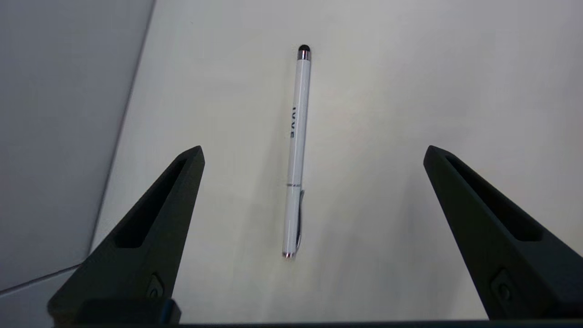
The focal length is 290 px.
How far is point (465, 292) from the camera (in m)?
0.177
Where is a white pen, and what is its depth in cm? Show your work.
Pixel: (298, 137)
Edges: (290, 258), (305, 45)
Apparent span = sqrt((305 - 290)^2 + (258 - 45)^2) = 214 px
Actual span ≈ 14.3 cm
Distance = focal length * actual span / apparent span = 290 * 14.3 / 214 = 19.4 cm
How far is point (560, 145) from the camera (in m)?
0.166
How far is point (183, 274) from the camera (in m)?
0.219
